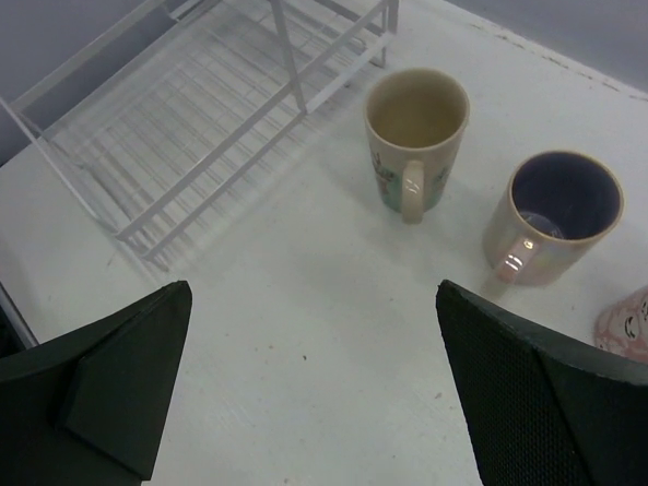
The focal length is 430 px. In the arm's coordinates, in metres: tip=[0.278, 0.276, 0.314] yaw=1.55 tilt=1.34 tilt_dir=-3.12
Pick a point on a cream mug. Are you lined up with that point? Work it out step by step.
Cream mug: at (416, 109)
Where the gripper would land, going straight down: (366, 386)
Gap right in the image: about 0.068 m
Gap up in the image: about 0.241 m
Image right, in the arm's axes = (cos(yaw), sin(yaw)) = (cos(1.55), sin(1.55)) = (0.021, 1.000)
Image up, in the arm's axes = (-sin(yaw), cos(yaw)) = (-1.000, 0.021)
Move = gap right * image right + gap up * image up = 0.068 * (0.021, 1.000) + 0.241 * (-1.000, 0.021) = (-0.240, 0.073) m
Target = tip + move = (0.278, 0.276) + (-0.240, 0.073) = (0.038, 0.349) m
Distance to move = sqrt((-0.240)^2 + 0.073^2) = 0.251 m
Lined up (within 0.02 m)? 0.251 >= 0.02, so no
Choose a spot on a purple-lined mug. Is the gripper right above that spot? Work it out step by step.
Purple-lined mug: at (562, 202)
Where the gripper would land, going straight down: (366, 386)
Gap right in the image: about 0.192 m
Gap up in the image: about 0.150 m
Image right, in the arm's axes = (cos(yaw), sin(yaw)) = (cos(1.55), sin(1.55)) = (0.021, 1.000)
Image up, in the arm's axes = (-sin(yaw), cos(yaw)) = (-1.000, 0.021)
Move = gap right * image right + gap up * image up = 0.192 * (0.021, 1.000) + 0.150 * (-1.000, 0.021) = (-0.146, 0.195) m
Target = tip + move = (0.278, 0.276) + (-0.146, 0.195) = (0.132, 0.471) m
Distance to move = sqrt((-0.146)^2 + 0.195^2) = 0.244 m
Lined up (within 0.02 m)? 0.244 >= 0.02, so no
